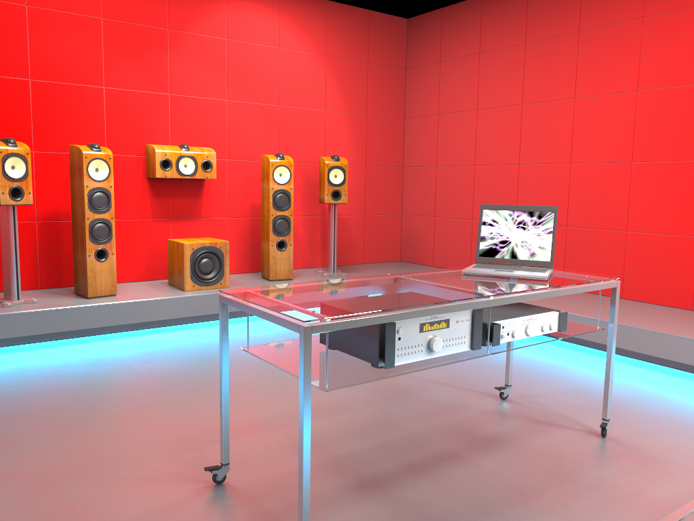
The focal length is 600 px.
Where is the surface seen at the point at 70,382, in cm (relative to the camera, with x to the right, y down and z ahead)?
(-145, 64, 315)

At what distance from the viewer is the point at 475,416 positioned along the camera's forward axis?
9.14ft

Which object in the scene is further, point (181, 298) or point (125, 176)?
point (125, 176)

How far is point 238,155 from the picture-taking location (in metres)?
5.22

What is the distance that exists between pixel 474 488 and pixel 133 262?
11.6 ft

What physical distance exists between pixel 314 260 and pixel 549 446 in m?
3.61

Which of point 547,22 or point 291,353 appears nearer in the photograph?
point 291,353

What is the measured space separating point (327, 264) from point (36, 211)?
2602mm

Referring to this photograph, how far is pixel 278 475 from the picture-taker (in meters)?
2.19

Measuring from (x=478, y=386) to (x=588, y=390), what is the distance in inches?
22.5

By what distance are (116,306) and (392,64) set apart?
12.2 feet

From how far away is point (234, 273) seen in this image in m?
5.33

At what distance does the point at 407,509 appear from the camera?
1969 millimetres

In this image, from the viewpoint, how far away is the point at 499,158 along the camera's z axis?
209 inches

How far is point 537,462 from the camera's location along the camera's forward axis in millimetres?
2327

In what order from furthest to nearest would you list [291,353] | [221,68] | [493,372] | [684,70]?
[221,68]
[684,70]
[493,372]
[291,353]

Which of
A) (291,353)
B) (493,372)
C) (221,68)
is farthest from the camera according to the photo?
(221,68)

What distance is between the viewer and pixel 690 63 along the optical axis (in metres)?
3.98

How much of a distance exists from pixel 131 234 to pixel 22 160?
3.65ft

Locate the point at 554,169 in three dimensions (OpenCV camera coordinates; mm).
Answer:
(1679, -731, 4857)

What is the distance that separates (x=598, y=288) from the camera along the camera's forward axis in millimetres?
2414

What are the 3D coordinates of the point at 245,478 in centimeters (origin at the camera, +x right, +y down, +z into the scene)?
(-37, 78, 216)
